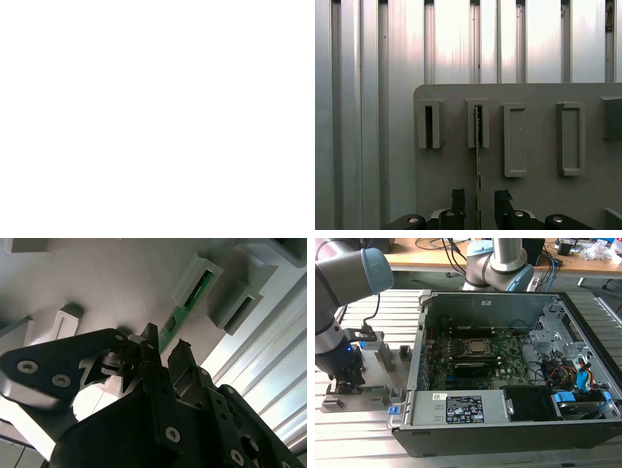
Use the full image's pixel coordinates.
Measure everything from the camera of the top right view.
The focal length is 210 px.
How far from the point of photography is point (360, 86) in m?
0.183

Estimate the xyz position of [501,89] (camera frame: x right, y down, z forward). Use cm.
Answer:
(2.7, -2.1, 17.7)

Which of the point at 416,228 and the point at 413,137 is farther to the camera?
the point at 413,137

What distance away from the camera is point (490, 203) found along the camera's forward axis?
176 mm

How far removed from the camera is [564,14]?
0.188 m

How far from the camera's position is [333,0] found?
0.185 m

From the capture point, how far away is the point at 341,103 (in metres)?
0.182

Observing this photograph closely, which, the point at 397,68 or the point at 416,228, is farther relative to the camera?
the point at 397,68

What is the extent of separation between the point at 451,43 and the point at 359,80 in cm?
8.6

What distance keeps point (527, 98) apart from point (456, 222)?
4.47 inches

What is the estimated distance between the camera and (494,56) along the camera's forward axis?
7.28 inches

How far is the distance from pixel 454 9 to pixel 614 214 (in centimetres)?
21.6

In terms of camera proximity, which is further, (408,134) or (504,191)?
(408,134)

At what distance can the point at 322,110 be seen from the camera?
7.12 inches

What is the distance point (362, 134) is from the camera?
182 mm

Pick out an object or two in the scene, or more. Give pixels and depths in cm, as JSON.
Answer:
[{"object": "grey holder block", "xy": [471, 124], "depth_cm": 16.0}]

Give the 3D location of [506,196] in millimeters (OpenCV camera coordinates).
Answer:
(25, 54, 141)

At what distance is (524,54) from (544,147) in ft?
0.270
